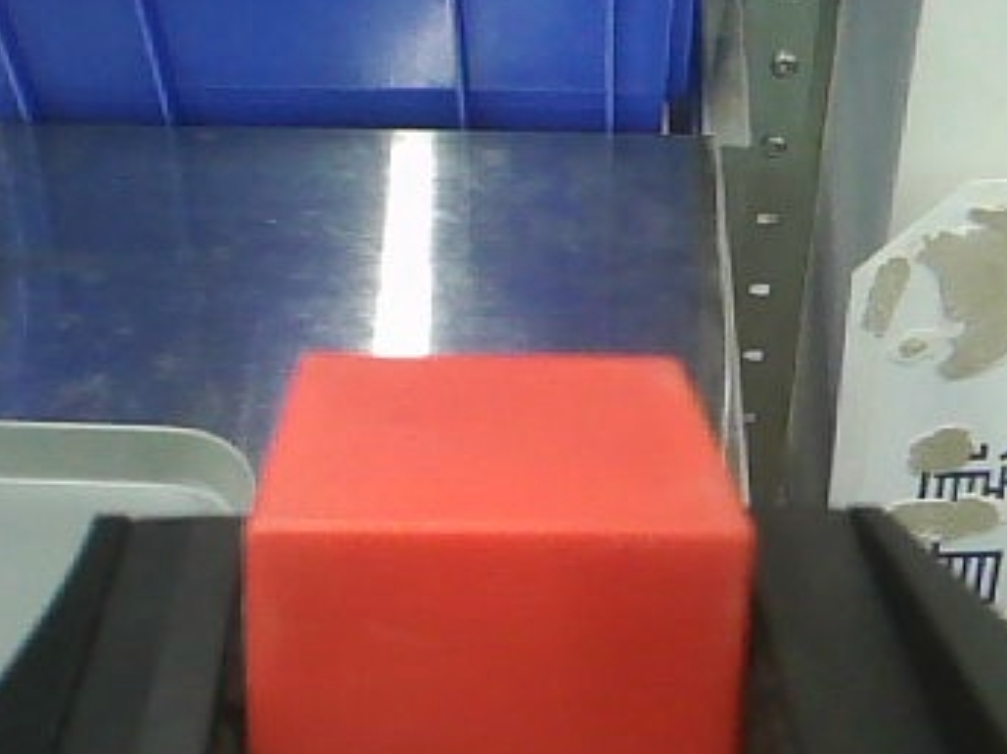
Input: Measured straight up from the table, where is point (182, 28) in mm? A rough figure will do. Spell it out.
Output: Forty-four millimetres
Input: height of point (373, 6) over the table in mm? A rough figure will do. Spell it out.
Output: Fifty-six millimetres
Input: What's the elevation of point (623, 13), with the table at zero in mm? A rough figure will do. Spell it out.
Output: Fifty-two millimetres
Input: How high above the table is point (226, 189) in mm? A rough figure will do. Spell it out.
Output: Zero millimetres
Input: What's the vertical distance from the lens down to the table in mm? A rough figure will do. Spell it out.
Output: Three hundred twenty-nine millimetres
